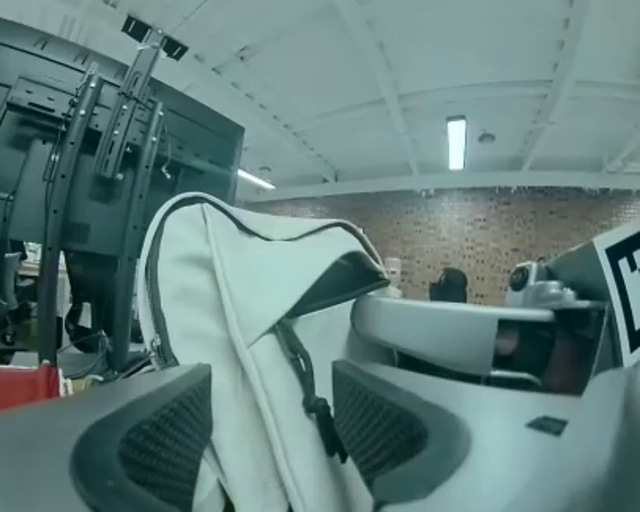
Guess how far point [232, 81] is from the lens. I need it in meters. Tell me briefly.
2.07 m or so.
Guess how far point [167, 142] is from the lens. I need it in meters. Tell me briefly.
0.61 m or so.
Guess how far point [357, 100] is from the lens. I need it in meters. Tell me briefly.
2.44 m or so.
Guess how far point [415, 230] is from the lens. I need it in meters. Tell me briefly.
3.80 m or so.
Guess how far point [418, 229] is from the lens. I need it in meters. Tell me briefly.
3.78 m or so.
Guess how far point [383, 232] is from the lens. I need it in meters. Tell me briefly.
4.03 m or so.
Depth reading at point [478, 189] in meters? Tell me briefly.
Point [478, 189] sits about 3.42 m away.
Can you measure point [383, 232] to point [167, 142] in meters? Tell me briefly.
It's about 3.76 m.
